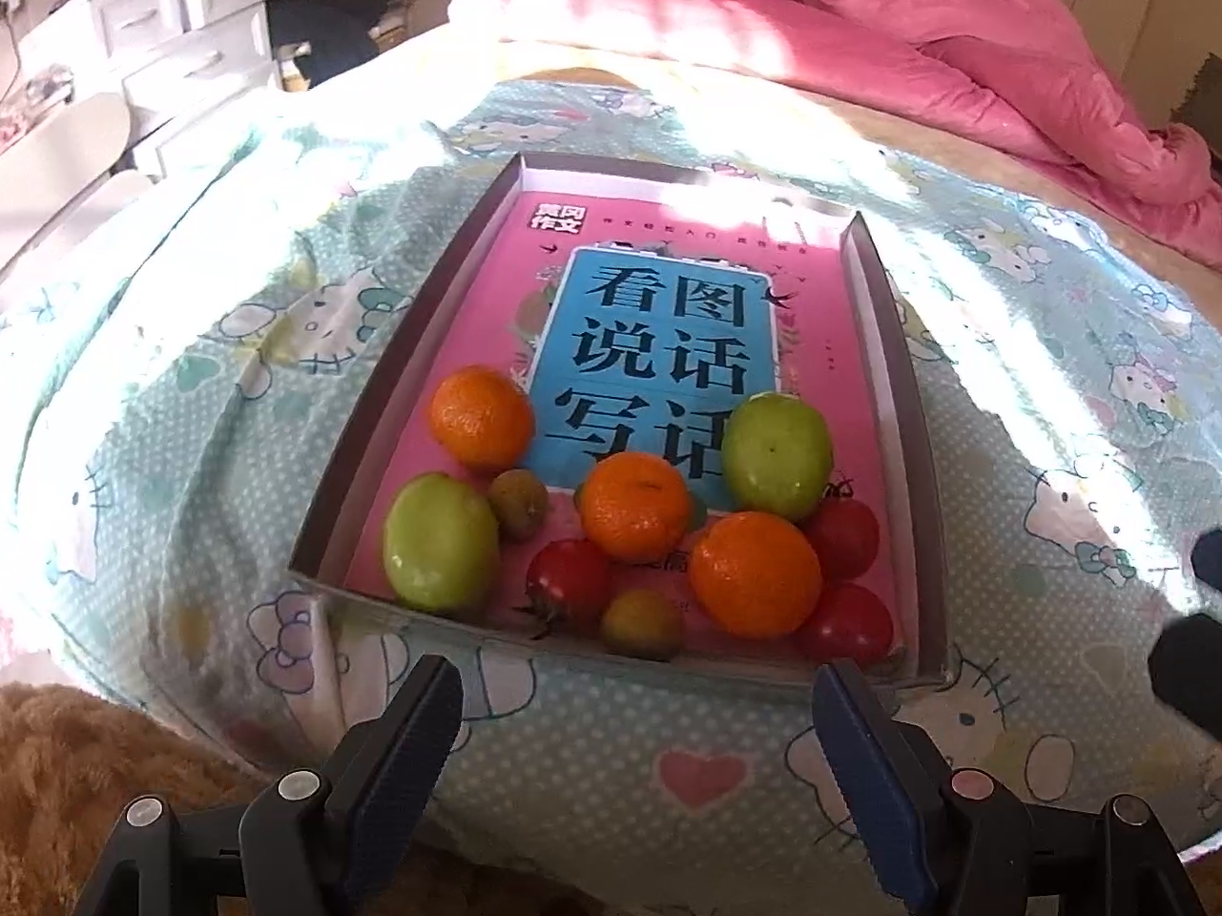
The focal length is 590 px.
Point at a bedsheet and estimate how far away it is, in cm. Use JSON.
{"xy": [142, 427], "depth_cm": 21.0}
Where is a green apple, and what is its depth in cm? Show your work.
Location: (778, 453)
Edges: (723, 440), (832, 468)
Size in the image = √((832 − 723)² + (468 − 440)²) = 113 px
Actual size ≈ 4.1 cm
Distance = focal length × actual size / size in the image = 590 × 4.1 / 113 = 21.4 cm
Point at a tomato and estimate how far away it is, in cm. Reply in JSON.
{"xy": [847, 625], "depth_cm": 18.1}
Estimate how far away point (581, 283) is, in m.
0.293
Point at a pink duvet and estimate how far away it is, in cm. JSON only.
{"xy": [980, 56], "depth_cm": 57.3}
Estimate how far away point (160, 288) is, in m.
0.276
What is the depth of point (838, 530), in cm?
20.6
